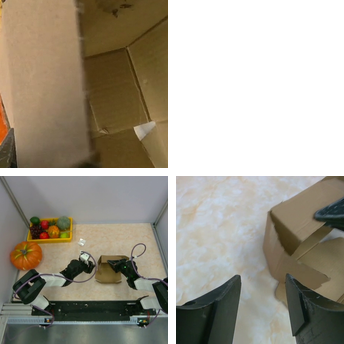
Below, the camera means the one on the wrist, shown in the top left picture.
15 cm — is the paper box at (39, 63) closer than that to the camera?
yes

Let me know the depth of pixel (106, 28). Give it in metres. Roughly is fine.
That's 0.17 m.

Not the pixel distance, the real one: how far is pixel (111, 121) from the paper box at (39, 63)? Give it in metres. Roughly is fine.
The distance is about 0.13 m.

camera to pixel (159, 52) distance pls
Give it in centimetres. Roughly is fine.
19 cm or so.

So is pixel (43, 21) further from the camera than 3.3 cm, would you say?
yes

